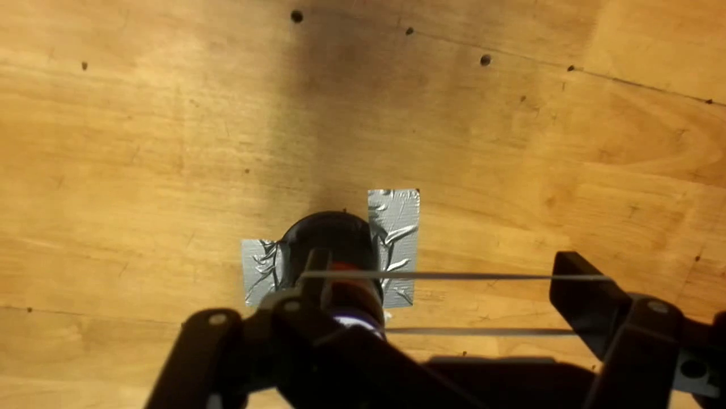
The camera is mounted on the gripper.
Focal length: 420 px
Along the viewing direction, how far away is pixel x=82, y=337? ~40.2 centimeters.
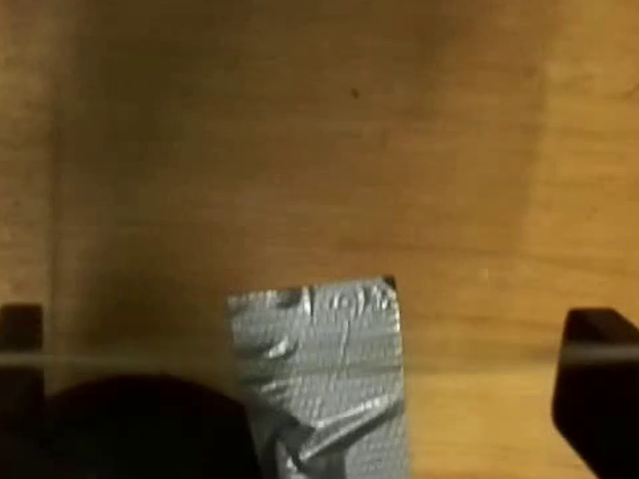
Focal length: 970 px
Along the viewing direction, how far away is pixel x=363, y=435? ~30.0 centimeters.
